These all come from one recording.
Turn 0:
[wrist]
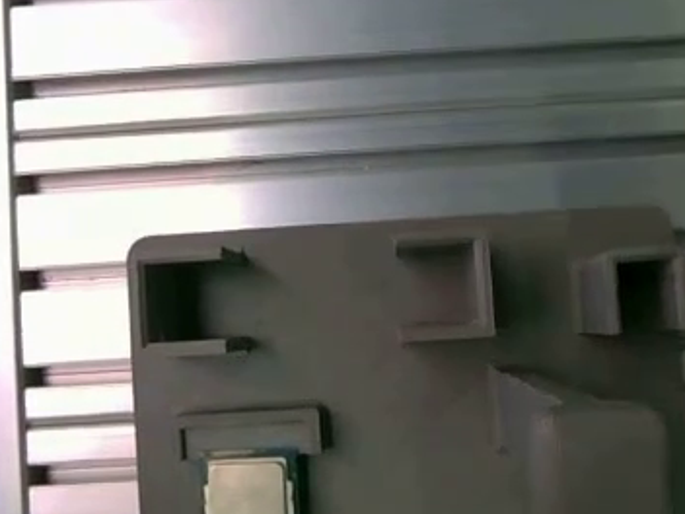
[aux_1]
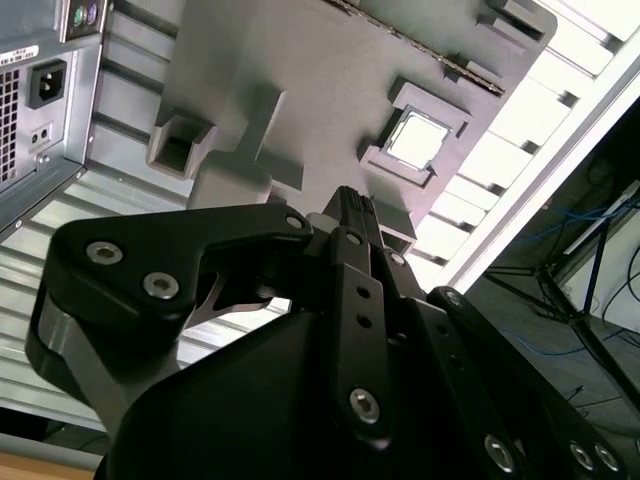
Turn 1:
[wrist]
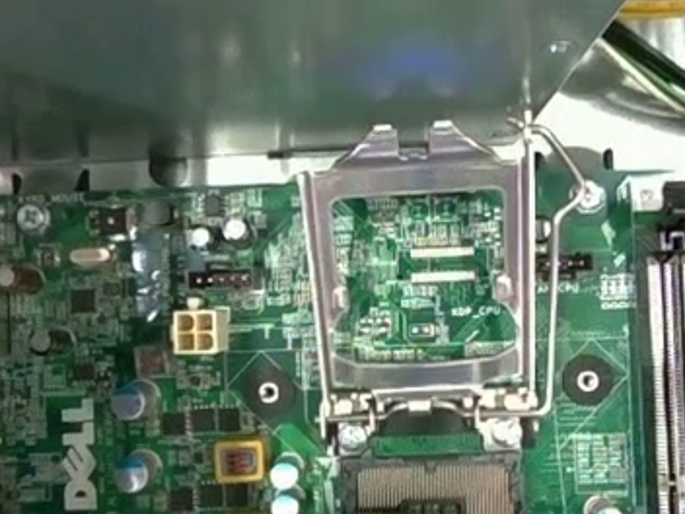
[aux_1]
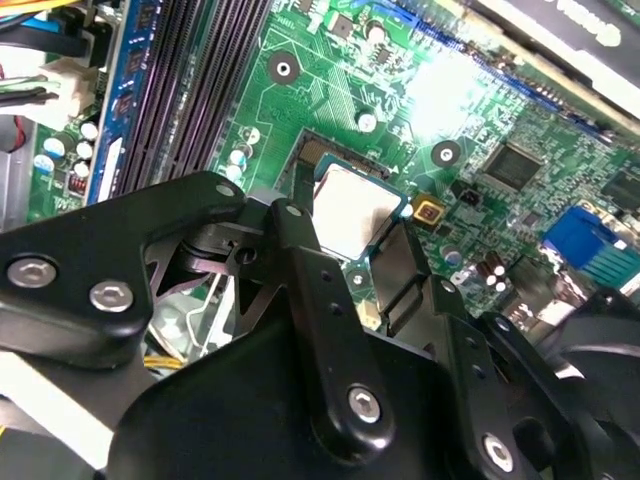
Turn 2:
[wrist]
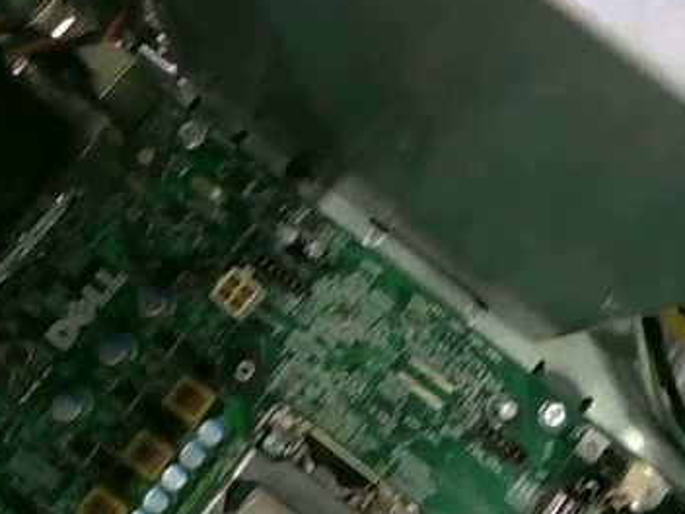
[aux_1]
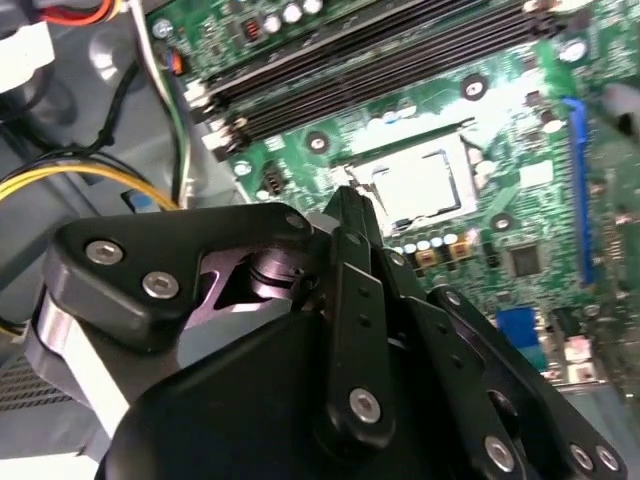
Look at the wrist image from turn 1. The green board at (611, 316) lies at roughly 7 inches from the camera.
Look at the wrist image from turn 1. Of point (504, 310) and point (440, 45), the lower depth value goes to point (440, 45).
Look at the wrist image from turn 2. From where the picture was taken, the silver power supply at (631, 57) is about 3 inches away.
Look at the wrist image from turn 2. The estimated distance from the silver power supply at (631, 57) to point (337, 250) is 6 inches.
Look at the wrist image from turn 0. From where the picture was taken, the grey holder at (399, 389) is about 12 inches away.
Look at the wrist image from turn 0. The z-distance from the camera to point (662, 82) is 12 inches.
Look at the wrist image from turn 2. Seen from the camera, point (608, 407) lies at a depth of 9 inches.
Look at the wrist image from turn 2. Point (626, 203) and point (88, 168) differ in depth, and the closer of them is point (626, 203).
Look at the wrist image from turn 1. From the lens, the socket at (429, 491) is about 7 inches away.
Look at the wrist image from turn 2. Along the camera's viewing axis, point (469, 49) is 4 inches out.
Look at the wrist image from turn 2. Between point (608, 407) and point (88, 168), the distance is 7 inches.
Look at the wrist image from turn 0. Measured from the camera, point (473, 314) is 11 inches away.
